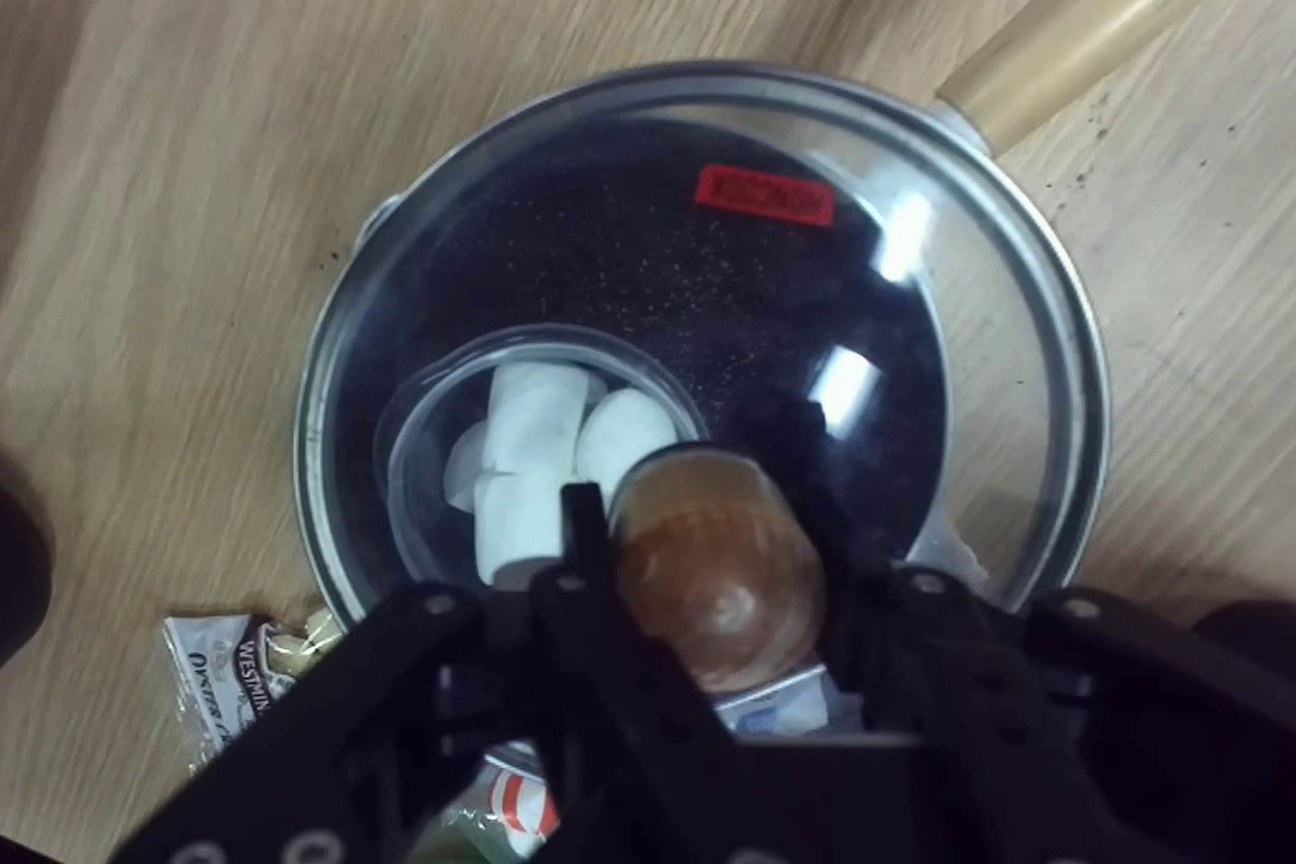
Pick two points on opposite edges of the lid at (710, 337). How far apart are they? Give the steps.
Real span ≈ 16.7 cm
Opposite edges: (312, 345), (1094, 330)
Apparent span = √((1094 - 312)² + (345 - 330)²) = 782 px
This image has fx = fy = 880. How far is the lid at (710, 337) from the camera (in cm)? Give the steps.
Depth = focal length · real span / apparent span = 880 · 16.7 / 782 = 18.8 cm
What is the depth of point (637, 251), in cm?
19.5
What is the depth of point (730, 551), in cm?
13.9
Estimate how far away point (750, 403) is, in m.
0.198
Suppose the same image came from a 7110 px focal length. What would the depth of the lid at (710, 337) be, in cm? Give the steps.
Depth = focal length · real span / apparent span = 7110 · 16.7 / 782 = 151.8 cm
